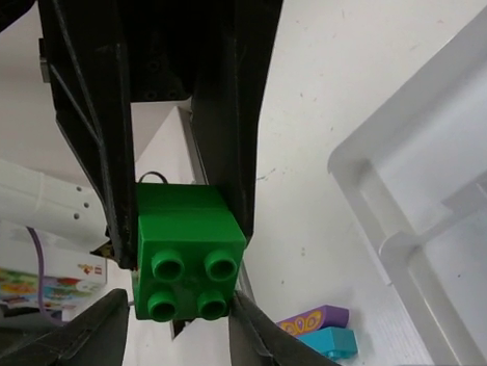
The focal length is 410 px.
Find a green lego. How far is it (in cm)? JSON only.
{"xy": [191, 241], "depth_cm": 11.9}
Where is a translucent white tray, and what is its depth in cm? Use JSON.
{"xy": [425, 174], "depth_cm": 33.0}
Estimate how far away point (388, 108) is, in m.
0.33
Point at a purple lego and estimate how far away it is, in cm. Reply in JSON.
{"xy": [327, 315], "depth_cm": 34.8}
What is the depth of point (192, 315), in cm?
13.2
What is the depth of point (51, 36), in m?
0.14
